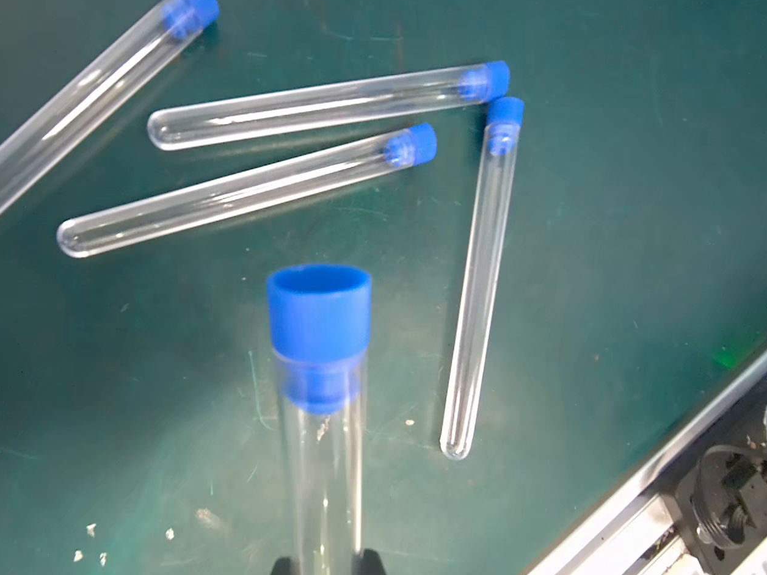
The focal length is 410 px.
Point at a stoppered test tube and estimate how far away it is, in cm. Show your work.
Location: (254, 116)
Endpoints: (148, 132), (508, 79)
Size in the image = √((508 − 148)² + (132 − 79)²) = 364 px
Real size ≈ 16.5 cm
Distance from the camera = focal length × real size ÷ size in the image = 410 × 16.5 ÷ 364 = 18.6 cm
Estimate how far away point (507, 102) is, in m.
0.192
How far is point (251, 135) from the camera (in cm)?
17.4
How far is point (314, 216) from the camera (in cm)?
18.3
